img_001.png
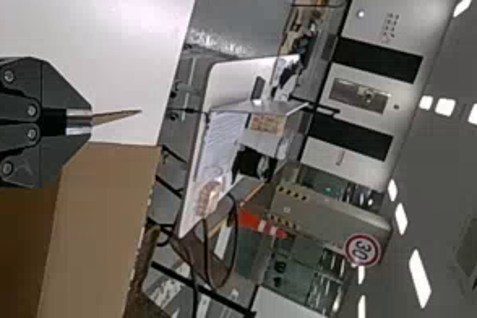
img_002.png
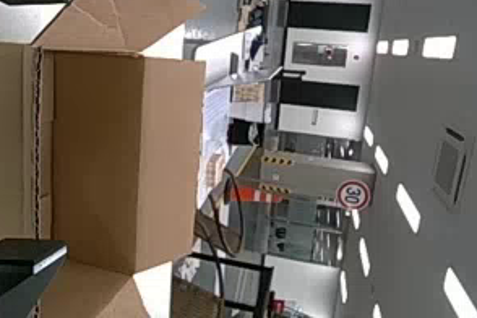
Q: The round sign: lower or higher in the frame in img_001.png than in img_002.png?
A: Lower.
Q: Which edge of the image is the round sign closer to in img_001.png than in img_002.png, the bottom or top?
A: Bottom.
